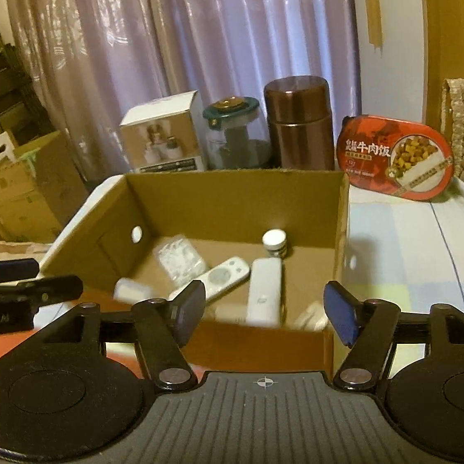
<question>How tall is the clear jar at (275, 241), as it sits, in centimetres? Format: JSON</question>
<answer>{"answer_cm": 3.3}</answer>
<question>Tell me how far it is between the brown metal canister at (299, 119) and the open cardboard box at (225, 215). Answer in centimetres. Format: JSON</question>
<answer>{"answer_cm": 19.1}</answer>
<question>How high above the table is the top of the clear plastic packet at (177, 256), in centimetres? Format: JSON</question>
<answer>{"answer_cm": 2.8}</answer>
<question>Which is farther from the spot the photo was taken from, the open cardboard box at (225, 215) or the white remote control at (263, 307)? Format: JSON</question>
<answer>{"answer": "open cardboard box"}</answer>
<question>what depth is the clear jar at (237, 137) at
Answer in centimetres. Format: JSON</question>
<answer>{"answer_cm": 51.0}</answer>
